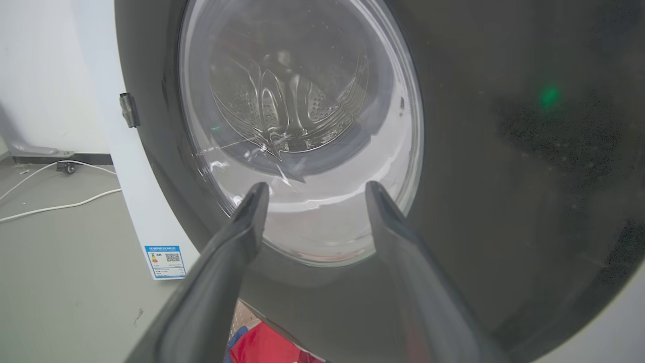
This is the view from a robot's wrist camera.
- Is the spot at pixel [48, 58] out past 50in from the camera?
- nope
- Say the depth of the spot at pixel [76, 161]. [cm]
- 93.8cm
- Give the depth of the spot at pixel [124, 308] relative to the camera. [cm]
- 53.0cm
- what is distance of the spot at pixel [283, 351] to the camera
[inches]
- 15.3in
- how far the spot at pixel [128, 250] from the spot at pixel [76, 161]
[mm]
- 579mm
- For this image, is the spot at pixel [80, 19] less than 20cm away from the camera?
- nope
